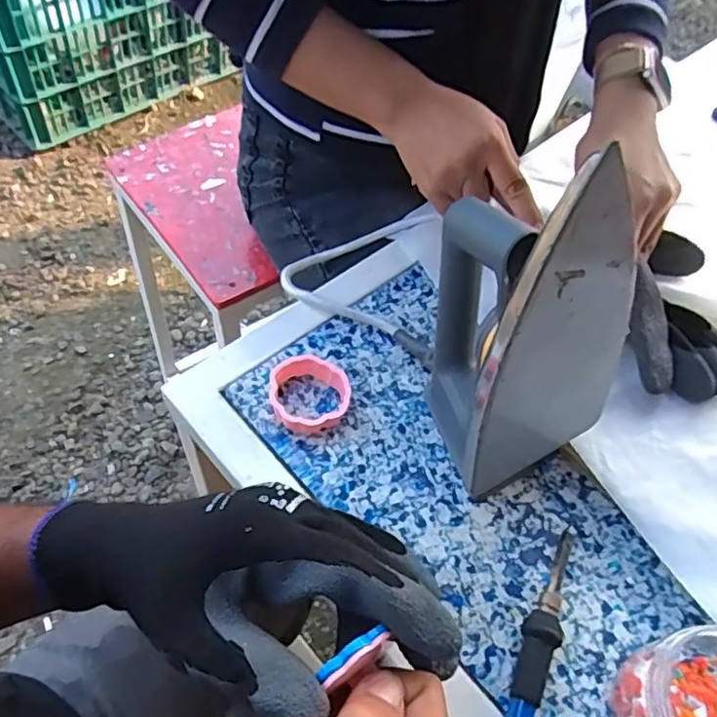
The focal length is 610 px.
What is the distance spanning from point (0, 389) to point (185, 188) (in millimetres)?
870

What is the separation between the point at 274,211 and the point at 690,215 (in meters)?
0.371

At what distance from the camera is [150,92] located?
6.615 ft

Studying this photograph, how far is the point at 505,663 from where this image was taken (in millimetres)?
357

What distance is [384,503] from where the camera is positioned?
0.408 m

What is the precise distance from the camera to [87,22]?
1.708 meters

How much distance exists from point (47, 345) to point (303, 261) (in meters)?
1.075

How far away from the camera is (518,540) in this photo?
40.5cm

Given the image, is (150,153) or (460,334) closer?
(460,334)

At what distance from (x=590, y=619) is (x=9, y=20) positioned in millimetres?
1926

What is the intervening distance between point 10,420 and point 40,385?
10.9cm

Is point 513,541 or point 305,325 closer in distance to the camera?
point 513,541

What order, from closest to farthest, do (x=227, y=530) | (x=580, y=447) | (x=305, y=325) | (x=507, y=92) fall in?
(x=227, y=530), (x=580, y=447), (x=305, y=325), (x=507, y=92)

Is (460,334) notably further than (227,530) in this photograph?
Yes

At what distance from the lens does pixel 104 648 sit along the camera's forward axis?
1.699 ft

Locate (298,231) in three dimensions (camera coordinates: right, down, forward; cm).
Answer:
(-5.9, -12.2, 59.2)

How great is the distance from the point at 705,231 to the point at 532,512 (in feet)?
1.011

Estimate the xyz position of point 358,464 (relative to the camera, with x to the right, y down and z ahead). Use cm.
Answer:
(0.0, 7.4, 42.3)

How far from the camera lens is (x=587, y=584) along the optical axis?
1.291 ft

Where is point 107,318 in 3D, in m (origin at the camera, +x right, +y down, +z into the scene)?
(-0.615, -0.098, 1.450)

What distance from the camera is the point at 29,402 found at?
130.6 cm

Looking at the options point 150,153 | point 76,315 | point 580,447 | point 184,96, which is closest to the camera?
point 580,447

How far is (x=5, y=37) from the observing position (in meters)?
1.601
